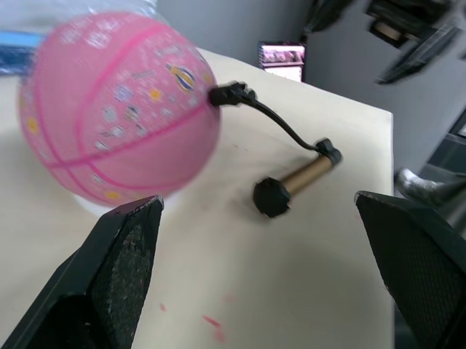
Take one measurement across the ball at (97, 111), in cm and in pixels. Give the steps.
True size ~ 13.6 cm
Edges: (22, 126), (209, 89)
Size in the image = sqrt((209 - 22)**2 + (126 - 89)**2) = 191 px
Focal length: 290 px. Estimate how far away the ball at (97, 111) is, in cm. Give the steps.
Depth = focal length * true size / size in the image = 290 * 13.6 / 191 = 20.6 cm
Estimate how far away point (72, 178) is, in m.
0.202
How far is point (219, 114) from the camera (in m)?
0.263
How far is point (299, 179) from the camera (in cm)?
34.1
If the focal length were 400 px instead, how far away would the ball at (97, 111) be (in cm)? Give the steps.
Depth = focal length * true size / size in the image = 400 * 13.6 / 191 = 28.5 cm
